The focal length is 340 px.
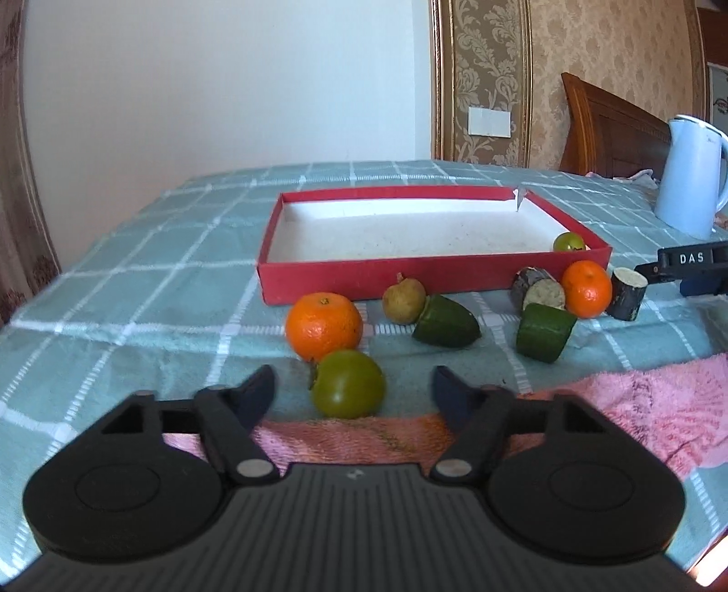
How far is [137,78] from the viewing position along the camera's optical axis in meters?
0.644

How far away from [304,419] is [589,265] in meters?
0.229

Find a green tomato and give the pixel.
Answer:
[348,384]

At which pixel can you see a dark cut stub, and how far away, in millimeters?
(537,289), 203 millimeters

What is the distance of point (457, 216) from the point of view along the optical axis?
0.397 m

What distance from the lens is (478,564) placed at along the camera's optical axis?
3.6 cm

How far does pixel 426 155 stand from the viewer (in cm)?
95.3

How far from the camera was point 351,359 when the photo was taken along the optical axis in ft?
0.518

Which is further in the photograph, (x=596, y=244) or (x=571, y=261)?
(x=596, y=244)

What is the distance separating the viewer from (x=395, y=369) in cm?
19.0

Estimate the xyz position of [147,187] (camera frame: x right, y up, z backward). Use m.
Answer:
(-0.588, 0.287, -0.799)

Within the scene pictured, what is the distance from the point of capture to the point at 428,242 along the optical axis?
33.6 centimetres

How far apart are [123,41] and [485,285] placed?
1.050 metres

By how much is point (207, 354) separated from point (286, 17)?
93.1 cm

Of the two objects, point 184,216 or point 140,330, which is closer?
point 140,330

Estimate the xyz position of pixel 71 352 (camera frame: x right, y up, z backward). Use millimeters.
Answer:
(-222, -50, -192)

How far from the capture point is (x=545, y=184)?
59.7 cm

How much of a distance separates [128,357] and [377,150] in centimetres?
92.4

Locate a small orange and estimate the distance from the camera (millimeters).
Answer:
[587, 288], 207 millimeters

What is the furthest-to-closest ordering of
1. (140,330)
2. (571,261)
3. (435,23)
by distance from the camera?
(435,23)
(571,261)
(140,330)

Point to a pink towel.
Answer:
[660, 410]

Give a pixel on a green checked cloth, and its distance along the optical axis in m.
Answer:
(137,292), 0.269 m
